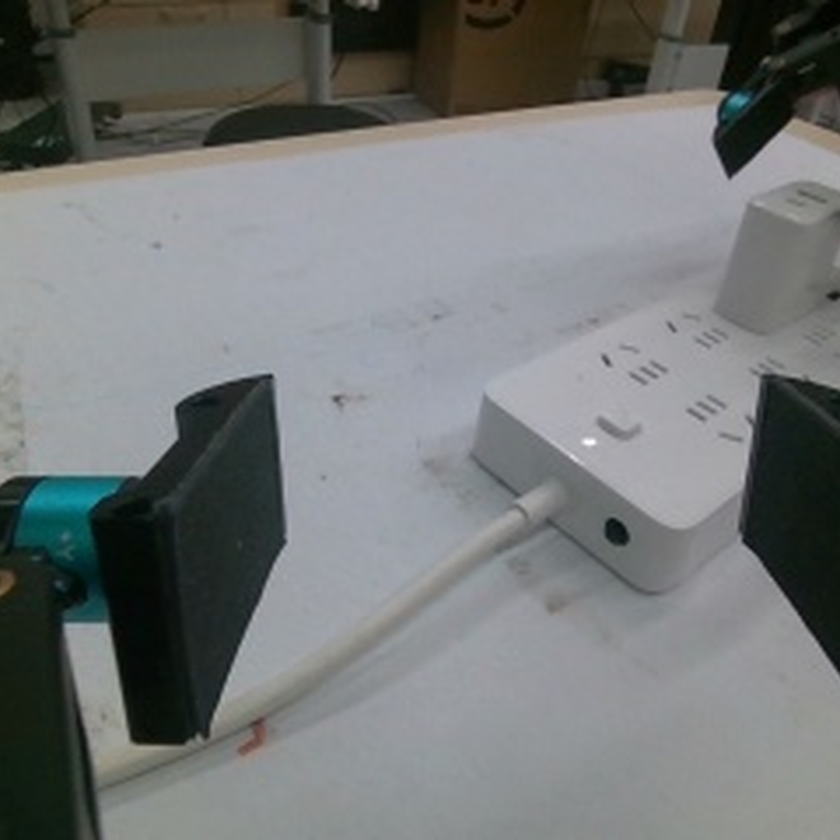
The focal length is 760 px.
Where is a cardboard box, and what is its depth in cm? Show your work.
Pixel: (495, 43)
Opposite edges: (418, 57), (579, 57)
Span in the image = 579 - 418 = 161 px
Physical span ≈ 58.1 cm
Distance from the camera = focal length × physical span / span in the image = 760 × 58.1 / 161 = 274.3 cm
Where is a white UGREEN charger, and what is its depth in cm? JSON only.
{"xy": [621, 418], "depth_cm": 25.1}
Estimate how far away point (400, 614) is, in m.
0.214
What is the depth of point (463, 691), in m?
0.205
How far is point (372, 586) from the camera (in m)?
0.230
